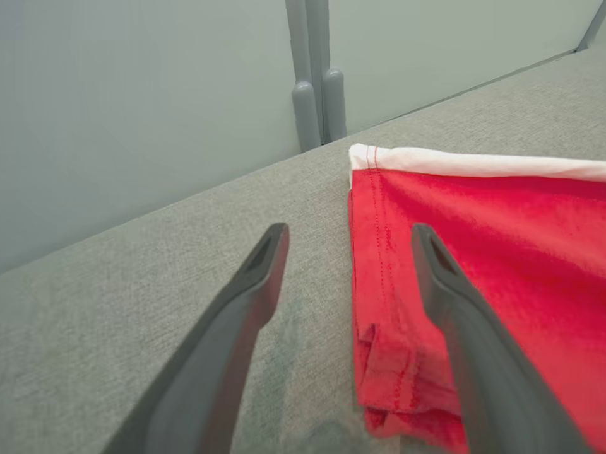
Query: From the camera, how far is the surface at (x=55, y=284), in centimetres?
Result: 15.9 centimetres
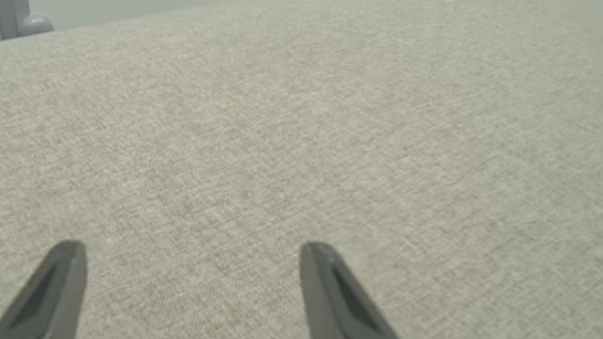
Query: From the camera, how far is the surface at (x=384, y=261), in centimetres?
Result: 15.8 centimetres
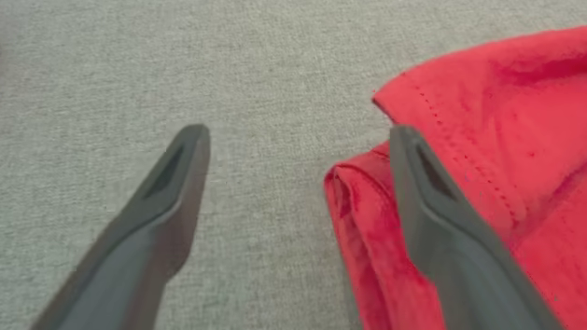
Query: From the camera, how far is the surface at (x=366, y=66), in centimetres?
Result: 19.8 centimetres
